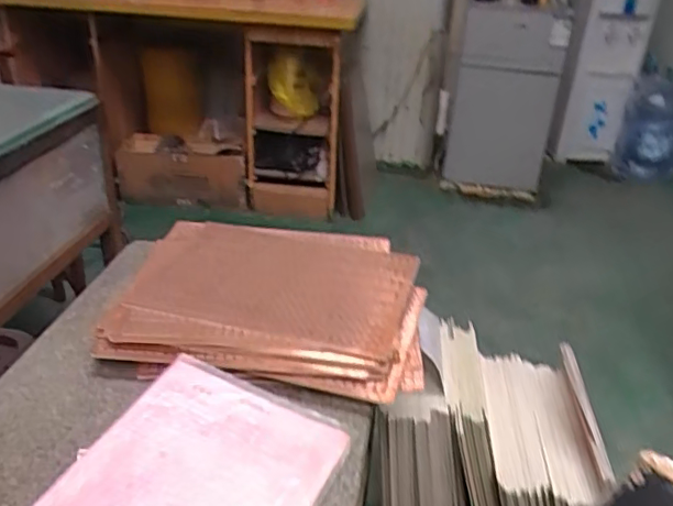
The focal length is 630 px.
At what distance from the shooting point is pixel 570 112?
2705mm

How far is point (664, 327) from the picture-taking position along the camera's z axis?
74.35 inches

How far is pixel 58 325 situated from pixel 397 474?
0.560m

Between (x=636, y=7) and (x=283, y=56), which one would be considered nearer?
(x=283, y=56)

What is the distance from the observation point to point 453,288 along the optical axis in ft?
5.582

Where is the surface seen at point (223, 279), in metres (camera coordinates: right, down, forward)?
(-0.148, 0.035, 0.827)

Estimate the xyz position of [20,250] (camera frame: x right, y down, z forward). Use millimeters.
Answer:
(-364, -3, 725)

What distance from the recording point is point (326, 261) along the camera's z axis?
0.864 metres

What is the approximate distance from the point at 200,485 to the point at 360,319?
276 millimetres

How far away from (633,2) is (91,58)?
2007 mm

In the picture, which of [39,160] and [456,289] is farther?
[456,289]

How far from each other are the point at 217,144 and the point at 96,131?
1.422 meters

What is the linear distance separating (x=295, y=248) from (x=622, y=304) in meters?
1.437

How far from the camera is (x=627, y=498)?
28.5 centimetres

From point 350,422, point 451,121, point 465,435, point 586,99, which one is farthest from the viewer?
point 586,99

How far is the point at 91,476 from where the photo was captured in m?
0.569

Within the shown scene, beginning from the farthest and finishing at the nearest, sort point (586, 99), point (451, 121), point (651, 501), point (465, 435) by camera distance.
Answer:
point (586, 99)
point (451, 121)
point (465, 435)
point (651, 501)

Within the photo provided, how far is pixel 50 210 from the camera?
776 mm

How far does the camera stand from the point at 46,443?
24.51 inches

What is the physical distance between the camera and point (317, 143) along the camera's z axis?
2.084 metres

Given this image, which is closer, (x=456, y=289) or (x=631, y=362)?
(x=631, y=362)

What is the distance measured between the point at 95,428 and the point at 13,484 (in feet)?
0.287

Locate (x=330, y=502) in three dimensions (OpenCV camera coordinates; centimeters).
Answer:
(-0.6, 22.7, 57.3)
